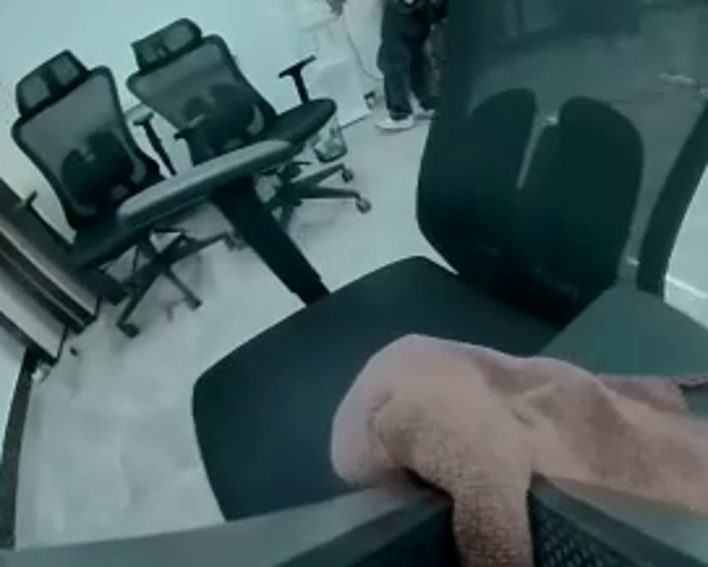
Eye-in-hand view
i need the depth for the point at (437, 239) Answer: The estimated depth of the point at (437, 239) from the camera is 69.9 cm.
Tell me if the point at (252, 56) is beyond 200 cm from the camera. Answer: Yes
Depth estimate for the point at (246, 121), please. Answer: Measured from the camera, the point at (246, 121) is 209.8 cm away.
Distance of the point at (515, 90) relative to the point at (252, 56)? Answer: The point at (252, 56) and the point at (515, 90) are 291.5 cm apart.
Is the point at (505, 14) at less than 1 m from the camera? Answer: Yes
